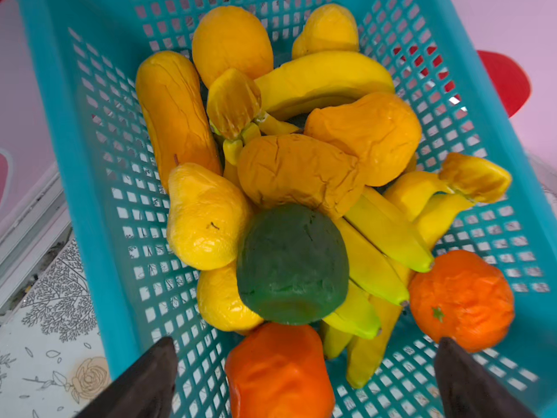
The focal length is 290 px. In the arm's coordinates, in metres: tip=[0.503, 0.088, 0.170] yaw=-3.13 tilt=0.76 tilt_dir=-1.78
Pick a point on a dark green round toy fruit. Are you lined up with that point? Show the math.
Dark green round toy fruit: at (292, 262)
Where the gripper would land if it went straight down: (280, 322)
Error right in the picture ≈ 0.003 m
Error up in the picture ≈ 0.029 m
Picture right, in the arm's axes = (cos(yaw), sin(yaw)) = (cos(-3.13), sin(-3.13)) = (-1.000, -0.012)
Picture up, in the arm's axes = (-sin(yaw), cos(yaw)) = (0.012, -1.000)
Move = error right × picture right + error up × picture up = 0.003 × (-1.000, -0.012) + 0.029 × (0.012, -1.000) = (-0.003, -0.029) m
New position = tip + move = (0.503, 0.088) + (-0.003, -0.029) = (0.500, 0.059) m
Length of the move = √((-0.003)² + (-0.029)²) = 0.029 m
Lined up (within 0.02 m)? 0.029 ≥ 0.02, so no
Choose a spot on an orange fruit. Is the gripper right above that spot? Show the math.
Orange fruit: at (462, 308)
Where the gripper would land if it went straight down: (280, 322)
Error right in the picture ≈ 0.125 m
Error up in the picture ≈ 0.002 m
Picture right, in the arm's axes = (cos(yaw), sin(yaw)) = (cos(-3.13), sin(-3.13)) = (-1.000, -0.012)
Picture up, in the arm's axes = (-sin(yaw), cos(yaw)) = (0.012, -1.000)
Move = error right × picture right + error up × picture up = 0.125 × (-1.000, -0.012) + 0.002 × (0.012, -1.000) = (-0.125, -0.004) m
New position = tip + move = (0.503, 0.088) + (-0.125, -0.004) = (0.378, 0.084) m
Length of the move = √((-0.125)² + (-0.004)²) = 0.125 m
Lined up (within 0.02 m)? 0.125 ≥ 0.02, so no
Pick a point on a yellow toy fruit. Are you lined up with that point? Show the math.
Yellow toy fruit: at (229, 43)
Where the gripper would land if it went straight down: (280, 322)
Error right in the picture ≈ -0.038 m
Error up in the picture ≈ 0.177 m
Picture right, in the arm's axes = (cos(yaw), sin(yaw)) = (cos(-3.13), sin(-3.13)) = (-1.000, -0.012)
Picture up, in the arm's axes = (-sin(yaw), cos(yaw)) = (0.012, -1.000)
Move = error right × picture right + error up × picture up = -0.038 × (-1.000, -0.012) + 0.177 × (0.012, -1.000) = (0.040, -0.177) m
New position = tip + move = (0.503, 0.088) + (0.040, -0.177) = (0.543, -0.089) m
Length of the move = √(0.040² + (-0.177)²) = 0.181 m
Lined up (within 0.02 m)? 0.181 ≥ 0.02, so no
